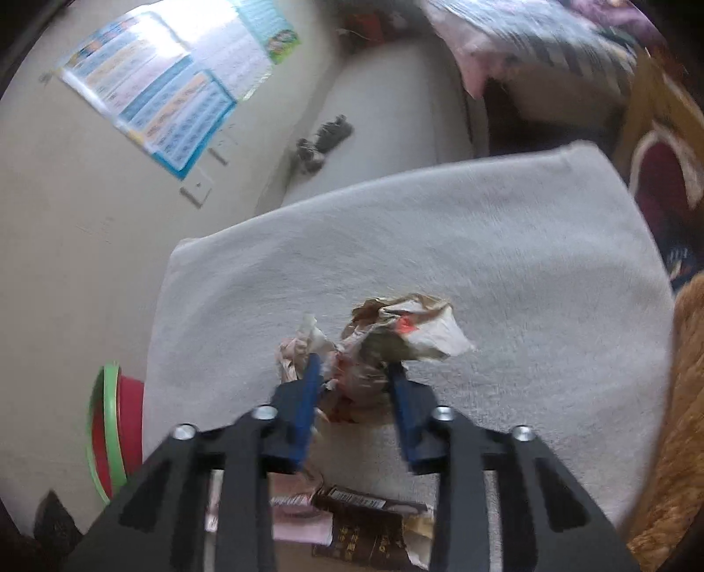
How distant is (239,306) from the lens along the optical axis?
233mm

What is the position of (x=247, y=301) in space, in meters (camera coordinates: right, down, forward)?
(-0.094, 0.003, 0.231)

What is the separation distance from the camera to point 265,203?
0.90 metres

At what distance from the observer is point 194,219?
63.2 cm

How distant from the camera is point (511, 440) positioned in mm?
60

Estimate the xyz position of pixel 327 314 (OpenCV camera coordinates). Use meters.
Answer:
(-0.018, 0.012, 0.196)

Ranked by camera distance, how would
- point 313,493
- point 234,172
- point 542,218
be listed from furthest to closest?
point 234,172
point 542,218
point 313,493

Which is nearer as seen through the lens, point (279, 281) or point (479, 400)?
point (479, 400)

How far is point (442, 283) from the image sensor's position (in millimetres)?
172

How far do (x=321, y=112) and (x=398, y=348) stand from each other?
4.754ft

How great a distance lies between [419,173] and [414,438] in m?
0.21

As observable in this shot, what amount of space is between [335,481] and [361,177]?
0.88 meters

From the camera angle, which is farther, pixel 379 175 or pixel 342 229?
pixel 379 175

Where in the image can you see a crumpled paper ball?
(405, 325)

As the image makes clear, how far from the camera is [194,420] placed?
21.0cm

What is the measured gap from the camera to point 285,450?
6.6 cm

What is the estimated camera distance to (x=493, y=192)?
0.18 m

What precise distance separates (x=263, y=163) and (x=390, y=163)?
1.501 feet
